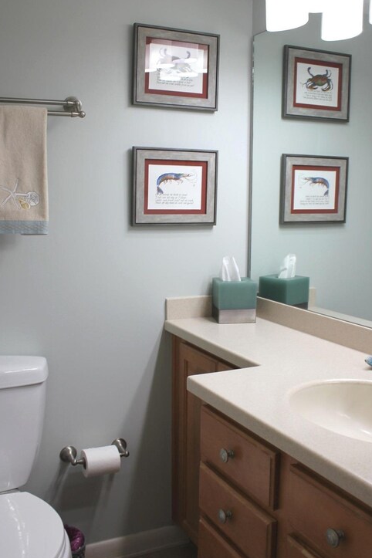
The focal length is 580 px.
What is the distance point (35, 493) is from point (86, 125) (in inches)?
54.9

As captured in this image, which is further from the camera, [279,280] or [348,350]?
[279,280]

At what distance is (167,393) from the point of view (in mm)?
2425

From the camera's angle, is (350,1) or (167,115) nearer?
(350,1)

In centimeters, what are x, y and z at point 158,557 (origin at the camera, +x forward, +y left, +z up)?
(240, 11, -113)

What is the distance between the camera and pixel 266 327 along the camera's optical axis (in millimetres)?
2249

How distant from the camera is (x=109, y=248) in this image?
2.25 metres

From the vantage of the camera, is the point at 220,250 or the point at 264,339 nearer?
the point at 264,339

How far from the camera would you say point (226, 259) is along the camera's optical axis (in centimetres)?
238

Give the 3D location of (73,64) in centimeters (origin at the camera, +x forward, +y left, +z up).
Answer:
(211, 41, 78)

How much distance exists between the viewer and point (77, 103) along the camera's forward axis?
207 centimetres

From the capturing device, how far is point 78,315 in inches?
87.9

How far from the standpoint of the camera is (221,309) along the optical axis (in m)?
2.29

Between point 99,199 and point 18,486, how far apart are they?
3.47ft

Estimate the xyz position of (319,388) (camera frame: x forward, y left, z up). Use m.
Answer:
(1.58, -0.36, -0.29)

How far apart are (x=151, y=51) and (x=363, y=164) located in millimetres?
923

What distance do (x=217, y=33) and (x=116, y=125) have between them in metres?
0.57

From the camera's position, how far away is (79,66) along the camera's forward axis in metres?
2.12

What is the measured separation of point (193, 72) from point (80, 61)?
1.45 feet

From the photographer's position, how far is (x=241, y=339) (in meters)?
2.06

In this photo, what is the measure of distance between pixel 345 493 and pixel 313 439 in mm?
126
